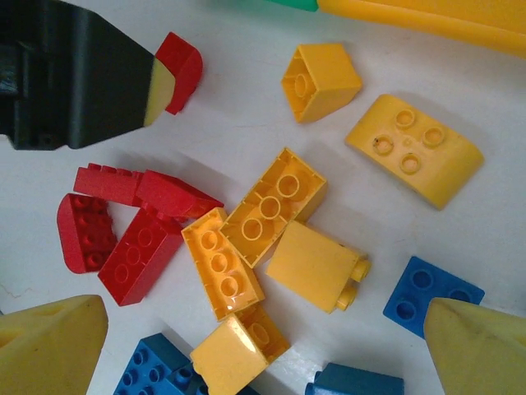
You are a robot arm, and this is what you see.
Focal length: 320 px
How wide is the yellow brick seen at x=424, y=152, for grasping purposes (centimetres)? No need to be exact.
I'd say 3 cm.

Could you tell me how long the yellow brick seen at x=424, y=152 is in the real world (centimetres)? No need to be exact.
That's around 6 cm.

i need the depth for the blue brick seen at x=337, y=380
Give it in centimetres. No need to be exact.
The camera is 16 cm from the blue brick seen at x=337, y=380.

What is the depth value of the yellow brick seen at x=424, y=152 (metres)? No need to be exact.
Maybe 0.15 m.

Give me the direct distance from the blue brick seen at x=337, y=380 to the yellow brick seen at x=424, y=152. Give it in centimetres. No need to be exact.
Just about 12 cm.

